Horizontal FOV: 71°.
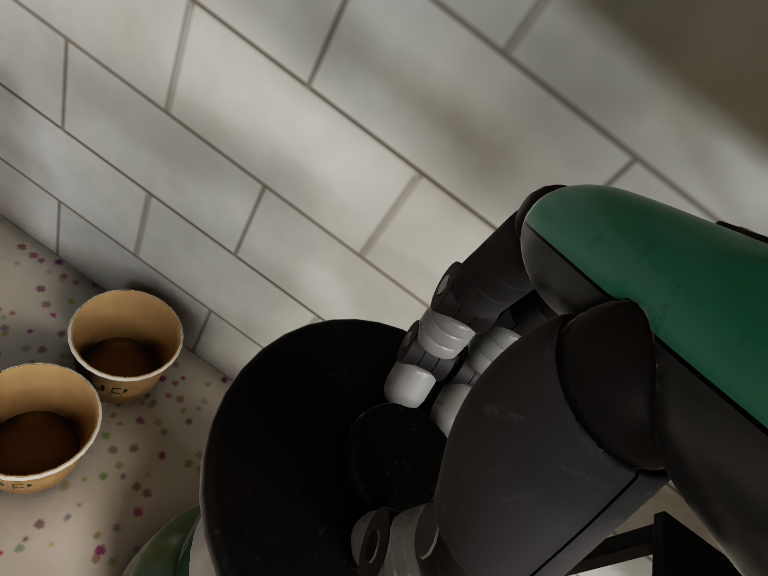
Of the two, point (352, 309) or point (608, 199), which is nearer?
point (608, 199)

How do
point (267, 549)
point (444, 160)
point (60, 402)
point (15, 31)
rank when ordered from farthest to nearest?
point (60, 402), point (15, 31), point (444, 160), point (267, 549)

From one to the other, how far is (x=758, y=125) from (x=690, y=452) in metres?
0.284

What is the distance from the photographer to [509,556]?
10.5cm

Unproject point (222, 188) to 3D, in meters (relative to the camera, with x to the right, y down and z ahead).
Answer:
(-0.142, -0.088, 0.470)

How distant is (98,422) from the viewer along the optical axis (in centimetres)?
48.6

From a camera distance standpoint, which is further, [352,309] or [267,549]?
[352,309]

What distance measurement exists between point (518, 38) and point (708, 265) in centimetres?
26.2

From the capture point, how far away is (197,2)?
372mm

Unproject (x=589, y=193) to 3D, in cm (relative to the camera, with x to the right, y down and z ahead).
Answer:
(5.0, -2.3, 13.1)

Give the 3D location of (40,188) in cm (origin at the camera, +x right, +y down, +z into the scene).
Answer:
(-37.2, -10.8, 57.8)

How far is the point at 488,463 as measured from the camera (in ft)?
0.334

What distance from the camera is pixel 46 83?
1.570 feet

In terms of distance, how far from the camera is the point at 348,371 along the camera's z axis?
235mm

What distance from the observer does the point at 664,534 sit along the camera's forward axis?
16.48 inches

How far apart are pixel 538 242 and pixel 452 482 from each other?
2.44 inches

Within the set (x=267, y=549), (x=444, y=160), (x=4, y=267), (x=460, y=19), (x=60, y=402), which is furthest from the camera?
(x=4, y=267)

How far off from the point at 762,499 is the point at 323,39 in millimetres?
355

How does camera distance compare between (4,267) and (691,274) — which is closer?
(691,274)

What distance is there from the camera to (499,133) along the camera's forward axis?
34.3 centimetres

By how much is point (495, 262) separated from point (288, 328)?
40.7 centimetres

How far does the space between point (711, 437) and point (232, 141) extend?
0.422 m

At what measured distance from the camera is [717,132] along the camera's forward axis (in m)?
0.295
